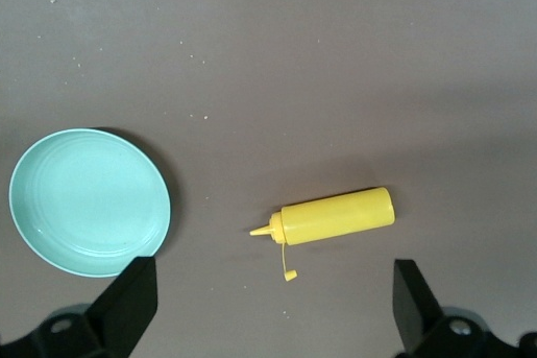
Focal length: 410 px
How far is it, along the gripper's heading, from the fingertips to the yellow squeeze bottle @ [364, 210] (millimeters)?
320 mm in the pointing direction.
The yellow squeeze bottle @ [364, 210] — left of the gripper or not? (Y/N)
N.
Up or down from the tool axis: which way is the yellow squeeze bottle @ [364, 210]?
Shift down.
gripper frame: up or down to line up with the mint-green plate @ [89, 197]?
The gripper should go down.
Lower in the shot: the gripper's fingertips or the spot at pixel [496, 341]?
In the shot, the spot at pixel [496, 341] appears lower than the gripper's fingertips.
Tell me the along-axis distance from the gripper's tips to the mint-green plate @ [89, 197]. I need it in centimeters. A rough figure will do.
The mint-green plate @ [89, 197]: 35 cm.
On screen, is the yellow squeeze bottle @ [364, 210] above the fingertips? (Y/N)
Y.
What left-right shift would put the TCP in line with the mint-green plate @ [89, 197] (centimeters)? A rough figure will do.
Something like 27 cm left.
